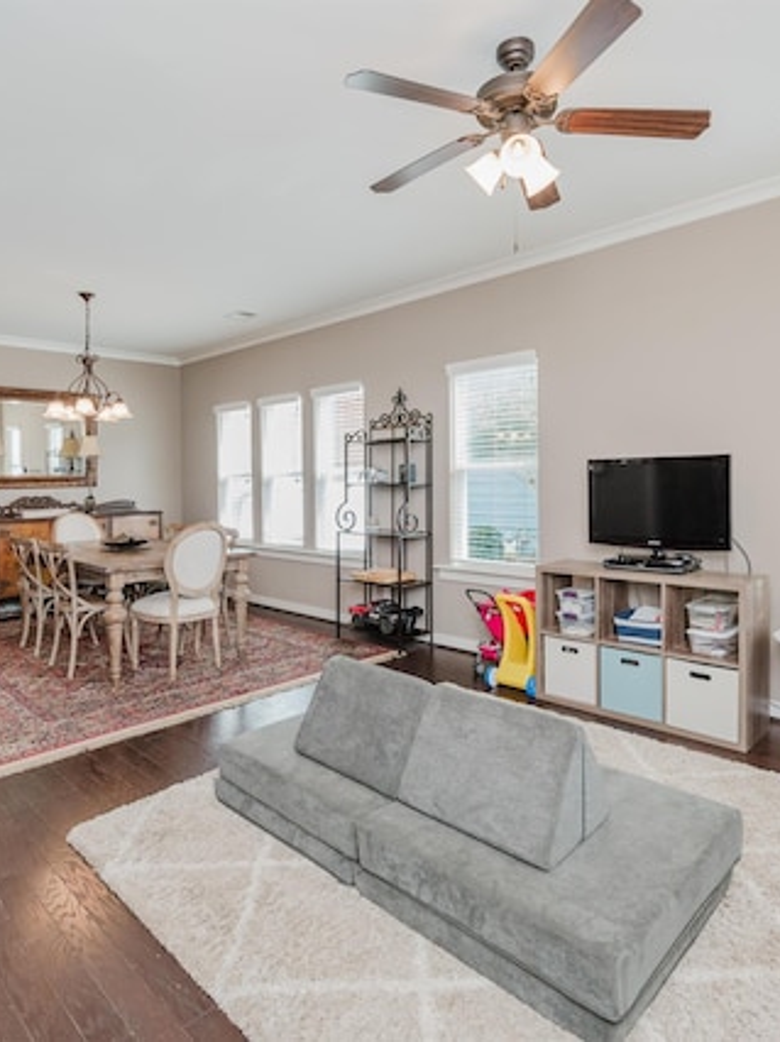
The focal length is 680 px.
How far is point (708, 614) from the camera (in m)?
3.562
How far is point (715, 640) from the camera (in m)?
3.541
